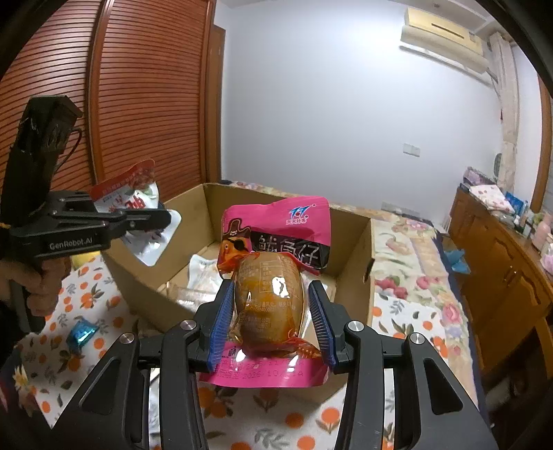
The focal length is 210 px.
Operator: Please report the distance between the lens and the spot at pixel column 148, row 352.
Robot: 6.0 cm.
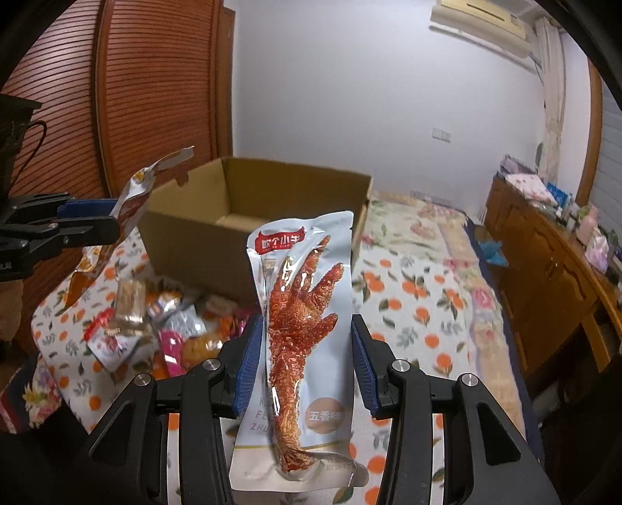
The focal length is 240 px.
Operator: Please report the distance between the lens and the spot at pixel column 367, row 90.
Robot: 155.5 cm.
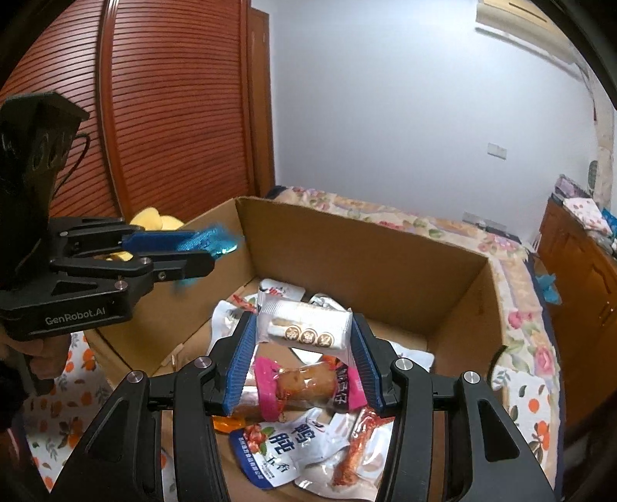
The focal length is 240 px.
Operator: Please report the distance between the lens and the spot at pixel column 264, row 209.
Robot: 28.0 cm.
